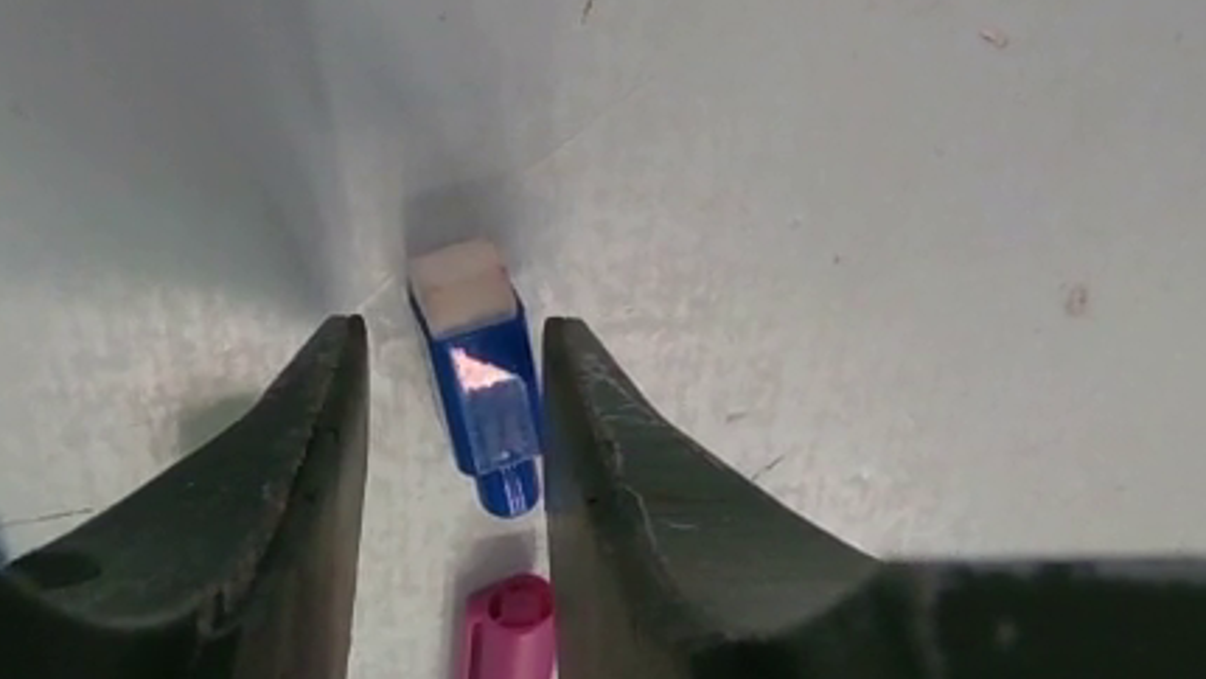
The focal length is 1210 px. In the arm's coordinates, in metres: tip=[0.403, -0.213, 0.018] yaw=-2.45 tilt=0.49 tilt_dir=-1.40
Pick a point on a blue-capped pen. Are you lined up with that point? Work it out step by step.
Blue-capped pen: pixel (461, 293)
Going straight down, the gripper lands at: (454, 342)
Offset right in the picture ~ 0.002 m
Offset up in the picture ~ 0.005 m
Picture right, in the arm's axes = (cos(yaw), sin(yaw)) = (cos(-2.45), sin(-2.45)) = (-0.770, -0.638)
Picture up, in the arm's axes = (-sin(yaw), cos(yaw)) = (0.638, -0.770)
Move = offset right * picture right + offset up * picture up = 0.002 * (-0.770, -0.638) + 0.005 * (0.638, -0.770) = (0.002, -0.005) m
Goal = tip + move = (0.403, -0.213) + (0.002, -0.005) = (0.405, -0.218) m
Distance to move = sqrt(0.002**2 + (-0.005)**2) = 0.005 m
Lined up (within 0.02 m)? 0.005 < 0.02, so yes
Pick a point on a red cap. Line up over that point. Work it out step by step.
Red cap: pixel (511, 615)
Going straight down, the gripper lands at: (454, 342)
Offset right in the picture ~ 0.010 m
Offset up in the picture ~ -0.054 m
Picture right, in the arm's axes = (cos(yaw), sin(yaw)) = (cos(-2.45), sin(-2.45)) = (-0.770, -0.638)
Picture up, in the arm's axes = (-sin(yaw), cos(yaw)) = (0.638, -0.770)
Move = offset right * picture right + offset up * picture up = 0.010 * (-0.770, -0.638) + (-0.054) * (0.638, -0.770) = (-0.042, 0.035) m
Goal = tip + move = (0.403, -0.213) + (-0.042, 0.035) = (0.361, -0.178) m
Distance to move = sqrt((-0.042)**2 + 0.035**2) = 0.055 m
Lined up before the move (within 0.02 m)? 0.055 >= 0.02, so no
